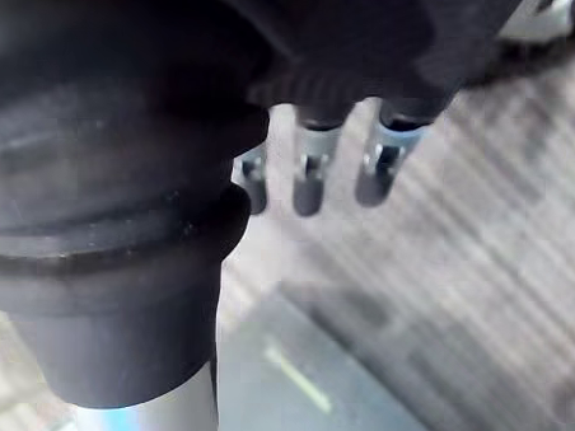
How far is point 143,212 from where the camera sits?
0.056 meters

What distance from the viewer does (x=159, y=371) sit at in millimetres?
69

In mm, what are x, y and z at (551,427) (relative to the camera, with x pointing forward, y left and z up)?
(533, -365, -295)

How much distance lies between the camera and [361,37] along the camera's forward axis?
0.066 meters

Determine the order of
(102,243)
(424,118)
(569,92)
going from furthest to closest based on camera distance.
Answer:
(569,92)
(424,118)
(102,243)

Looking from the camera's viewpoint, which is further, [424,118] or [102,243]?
[424,118]

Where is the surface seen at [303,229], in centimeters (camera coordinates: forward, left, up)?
(56.2, -2.3, -2.1)

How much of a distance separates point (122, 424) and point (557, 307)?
0.563 m

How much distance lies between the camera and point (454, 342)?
541 millimetres

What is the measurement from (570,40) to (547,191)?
0.522 feet

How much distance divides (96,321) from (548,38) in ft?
1.679

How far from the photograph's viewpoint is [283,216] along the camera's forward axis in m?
0.566

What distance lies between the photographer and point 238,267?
2.015 feet

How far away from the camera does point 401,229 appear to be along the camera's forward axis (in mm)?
520

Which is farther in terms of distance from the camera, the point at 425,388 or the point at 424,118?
the point at 425,388

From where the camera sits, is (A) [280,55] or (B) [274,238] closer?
(A) [280,55]

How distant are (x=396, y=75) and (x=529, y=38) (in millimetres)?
446

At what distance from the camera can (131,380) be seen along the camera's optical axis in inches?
2.62

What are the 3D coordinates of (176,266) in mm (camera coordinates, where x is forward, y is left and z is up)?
(60, 18, -8)

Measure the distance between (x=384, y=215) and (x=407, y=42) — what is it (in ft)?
1.526

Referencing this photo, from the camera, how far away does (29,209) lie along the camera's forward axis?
5.0cm

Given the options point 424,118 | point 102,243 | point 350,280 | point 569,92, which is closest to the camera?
point 102,243

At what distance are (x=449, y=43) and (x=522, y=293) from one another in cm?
51.8
